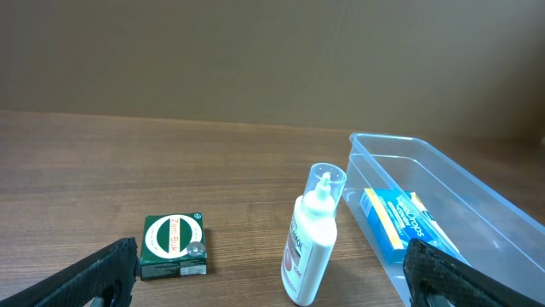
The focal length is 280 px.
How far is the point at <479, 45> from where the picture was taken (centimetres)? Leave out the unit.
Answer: 60.6
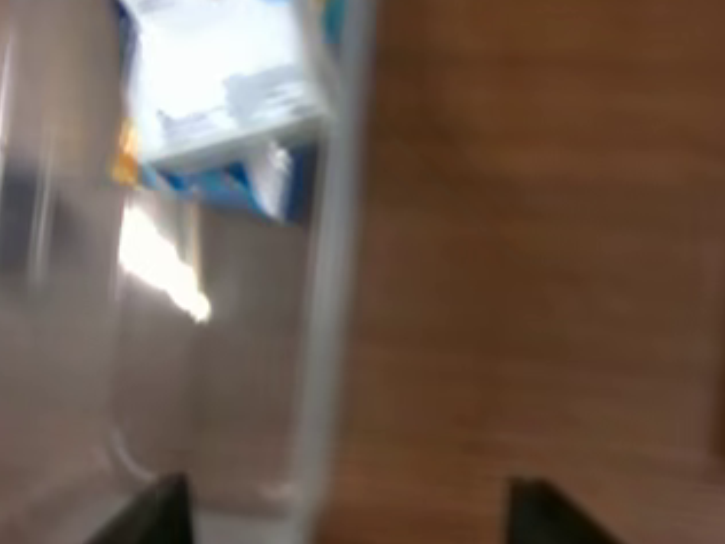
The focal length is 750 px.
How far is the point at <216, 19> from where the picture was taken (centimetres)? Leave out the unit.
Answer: 28.5
